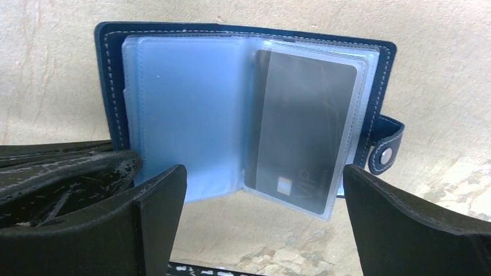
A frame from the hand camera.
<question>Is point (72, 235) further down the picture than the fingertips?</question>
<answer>Yes.</answer>
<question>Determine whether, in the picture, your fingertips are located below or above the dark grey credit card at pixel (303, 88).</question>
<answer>The fingertips appear below the dark grey credit card at pixel (303, 88) in the picture.</answer>
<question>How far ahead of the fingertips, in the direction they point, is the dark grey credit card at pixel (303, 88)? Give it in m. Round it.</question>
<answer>Something like 0.03m.</answer>
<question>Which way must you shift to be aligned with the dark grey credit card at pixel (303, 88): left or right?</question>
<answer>That's right.</answer>
